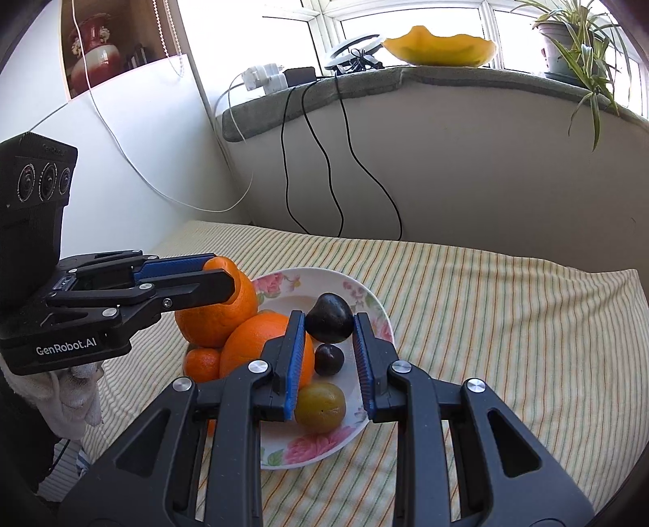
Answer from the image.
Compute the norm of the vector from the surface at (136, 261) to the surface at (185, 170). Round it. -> I'd say 46 centimetres.
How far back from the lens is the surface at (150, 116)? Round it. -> The depth is 37 centimetres.
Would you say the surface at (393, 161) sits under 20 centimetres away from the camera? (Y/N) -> N
